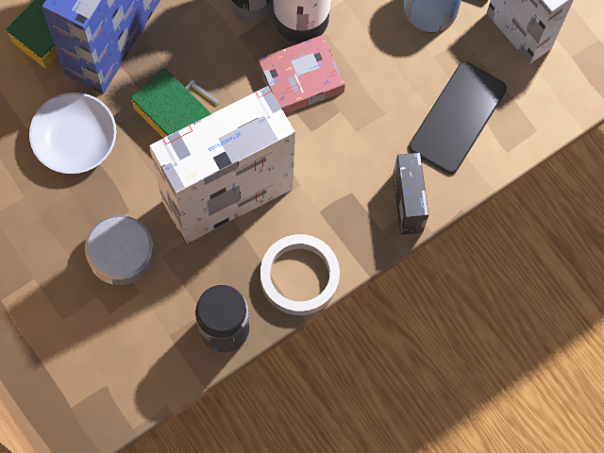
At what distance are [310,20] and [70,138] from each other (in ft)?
1.15

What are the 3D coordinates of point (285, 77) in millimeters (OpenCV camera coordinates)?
(-22, -195, 1923)

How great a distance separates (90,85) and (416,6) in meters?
0.44

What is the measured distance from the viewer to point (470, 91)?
1944mm

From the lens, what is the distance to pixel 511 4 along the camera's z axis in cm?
189.9

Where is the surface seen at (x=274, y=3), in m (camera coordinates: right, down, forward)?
(-0.036, -0.291, 1.911)

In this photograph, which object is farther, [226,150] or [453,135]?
[453,135]

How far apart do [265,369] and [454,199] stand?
71.3 cm

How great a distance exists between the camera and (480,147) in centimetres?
193.0

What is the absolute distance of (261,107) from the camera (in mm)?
1714

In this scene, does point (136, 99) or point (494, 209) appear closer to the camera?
point (136, 99)

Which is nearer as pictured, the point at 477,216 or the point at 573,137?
the point at 573,137

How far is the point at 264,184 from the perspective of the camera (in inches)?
71.90

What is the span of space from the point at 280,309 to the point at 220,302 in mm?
126

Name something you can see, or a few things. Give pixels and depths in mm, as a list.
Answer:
- jar (223, 318): 1744 mm
- box (226, 164): 1692 mm

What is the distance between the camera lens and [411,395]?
2.50 meters

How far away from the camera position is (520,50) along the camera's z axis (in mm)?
1963

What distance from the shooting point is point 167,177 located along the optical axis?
1.69 meters
